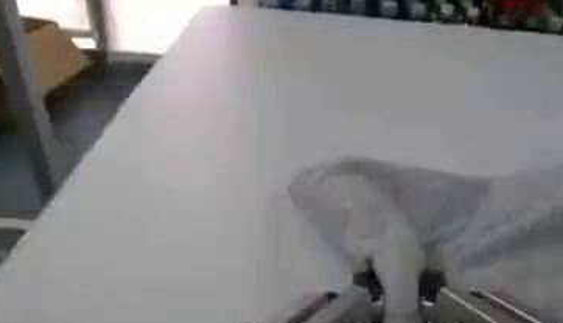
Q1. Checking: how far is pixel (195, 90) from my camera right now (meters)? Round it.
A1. That's 0.39 m.

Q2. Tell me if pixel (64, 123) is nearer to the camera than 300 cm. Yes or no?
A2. Yes.

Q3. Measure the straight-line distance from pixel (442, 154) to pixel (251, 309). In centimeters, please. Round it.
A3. Looks like 17 cm.

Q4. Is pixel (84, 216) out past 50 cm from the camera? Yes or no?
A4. No.

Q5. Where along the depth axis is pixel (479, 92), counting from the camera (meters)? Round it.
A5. Maybe 0.39 m.

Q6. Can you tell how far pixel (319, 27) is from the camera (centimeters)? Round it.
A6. Pixel (319, 27) sits about 50 cm away.

